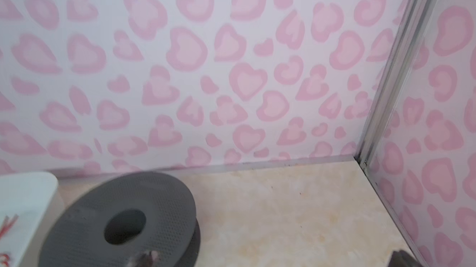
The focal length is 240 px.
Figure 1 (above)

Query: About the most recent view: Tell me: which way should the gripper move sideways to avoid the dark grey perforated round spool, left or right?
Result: right
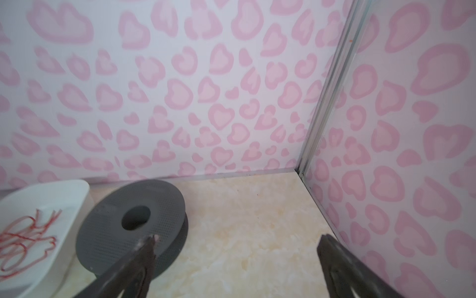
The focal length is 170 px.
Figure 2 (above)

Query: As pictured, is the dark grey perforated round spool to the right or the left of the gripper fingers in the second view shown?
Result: left
